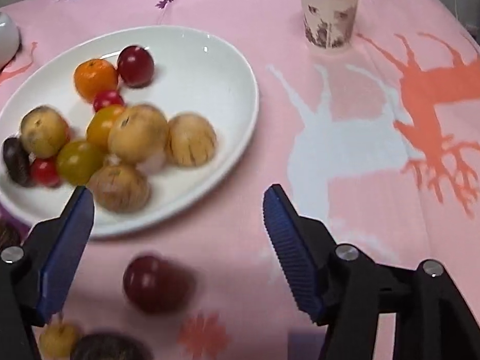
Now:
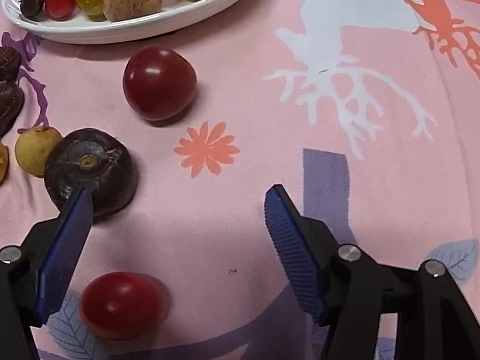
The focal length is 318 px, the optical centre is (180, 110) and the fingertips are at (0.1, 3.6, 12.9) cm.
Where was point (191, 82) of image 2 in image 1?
[184, 284]
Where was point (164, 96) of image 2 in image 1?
[160, 300]
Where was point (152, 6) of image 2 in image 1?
[139, 198]
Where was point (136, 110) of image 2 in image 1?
[137, 309]
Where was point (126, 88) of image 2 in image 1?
[125, 292]
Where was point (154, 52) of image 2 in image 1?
[146, 263]
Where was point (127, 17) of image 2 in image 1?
[115, 211]
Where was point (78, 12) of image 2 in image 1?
[65, 178]
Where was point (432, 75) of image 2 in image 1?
[417, 222]
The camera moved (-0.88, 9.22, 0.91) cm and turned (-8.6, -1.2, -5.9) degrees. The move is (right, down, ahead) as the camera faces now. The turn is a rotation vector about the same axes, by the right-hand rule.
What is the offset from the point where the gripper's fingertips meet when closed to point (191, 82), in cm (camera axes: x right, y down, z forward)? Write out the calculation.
Match in image 1: (184, 284)
Lens distortion: too large to triangulate
Depth by eye ≈ 16.7 cm
Right of the camera = (x - centre x) · depth / focal length = (191 - 180) · 16.7 / 318 = 0.6 cm
Down from the camera = (y - centre y) · depth / focal length = (82 - 110) · 16.7 / 318 = -1.5 cm
From the fingertips = (right, down, depth) - fingertips = (0.6, -1.5, 16.7) - (0.1, 3.6, 12.9) = (0.5, -5.1, 3.8) cm
Between the fingers? no
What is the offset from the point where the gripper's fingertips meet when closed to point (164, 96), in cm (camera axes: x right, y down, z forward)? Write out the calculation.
Match in image 1: (160, 300)
Lens distortion: too large to triangulate
Depth by eye ≈ 16.1 cm
Right of the camera = (x - centre x) · depth / focal length = (164 - 180) · 16.1 / 318 = -0.8 cm
Down from the camera = (y - centre y) · depth / focal length = (96 - 110) · 16.1 / 318 = -0.7 cm
From the fingertips = (right, down, depth) - fingertips = (-0.8, -0.7, 16.1) - (0.1, 3.6, 12.9) = (-0.9, -4.3, 3.2) cm
Between the fingers? no
